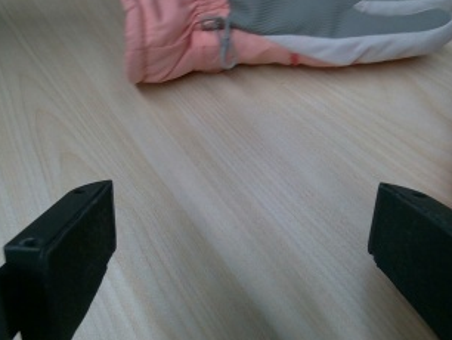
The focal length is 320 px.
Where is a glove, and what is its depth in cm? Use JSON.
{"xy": [192, 33], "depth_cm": 18.1}
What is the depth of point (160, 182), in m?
0.17
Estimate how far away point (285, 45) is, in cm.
18.3
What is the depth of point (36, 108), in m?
0.20
